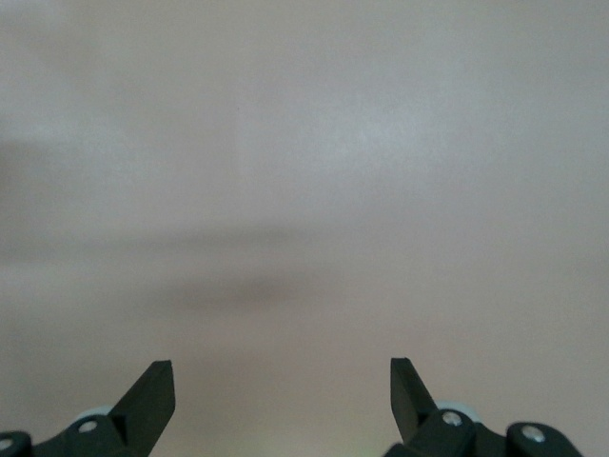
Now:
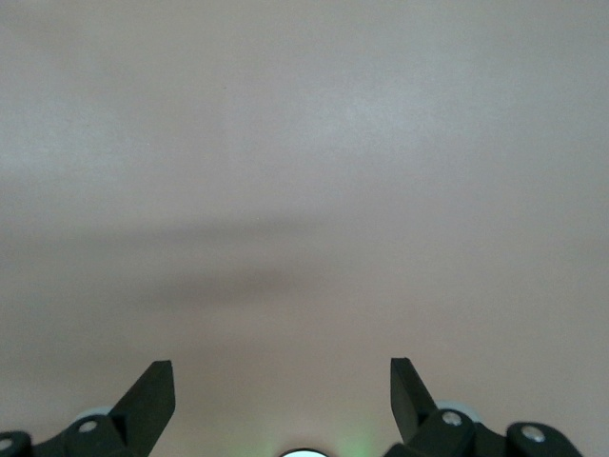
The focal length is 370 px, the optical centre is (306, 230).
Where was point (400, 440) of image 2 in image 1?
on the gripper
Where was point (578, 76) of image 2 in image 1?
[588, 104]
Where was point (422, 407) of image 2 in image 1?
on the gripper
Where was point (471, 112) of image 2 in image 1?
[483, 137]
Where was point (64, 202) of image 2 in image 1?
[71, 219]
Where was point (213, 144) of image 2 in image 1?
[224, 164]
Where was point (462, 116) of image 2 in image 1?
[474, 141]
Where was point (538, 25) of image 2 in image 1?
[549, 53]
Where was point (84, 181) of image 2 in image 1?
[92, 198]
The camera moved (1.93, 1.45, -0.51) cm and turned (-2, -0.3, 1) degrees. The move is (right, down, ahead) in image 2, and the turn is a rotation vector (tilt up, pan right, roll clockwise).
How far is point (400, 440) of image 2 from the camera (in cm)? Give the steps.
Same point in image 1: it moves with the camera, so can't triangulate
Depth by eye ≈ 69.6 cm
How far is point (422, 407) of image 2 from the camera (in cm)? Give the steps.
Same point in image 1: it moves with the camera, so can't triangulate
Depth by eye ≈ 11.3 cm
